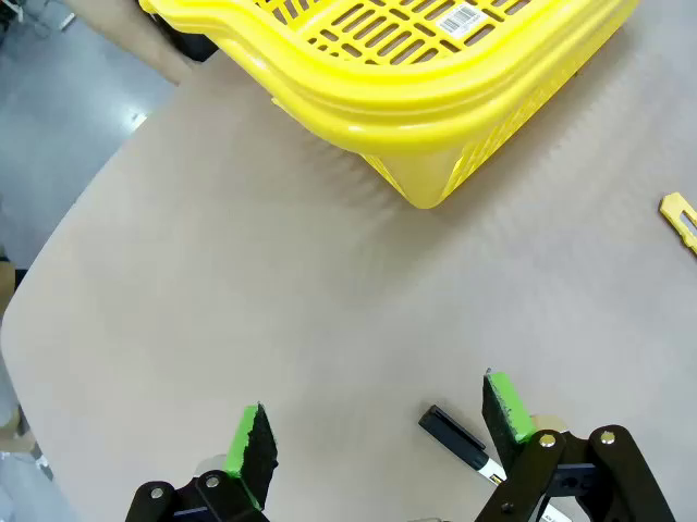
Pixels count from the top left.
Q1. Which is farther from the spot the photo was taken from, the counter at (273,295) or the marker at (456,436)?
A1. the counter

Q2. how far is the point at (190,497) from the point at (97,161) in real life
A2. about 1827 millimeters

Q3. Which has more distance from the camera: the point at (431,334) or the point at (190,497)?
A3. the point at (431,334)

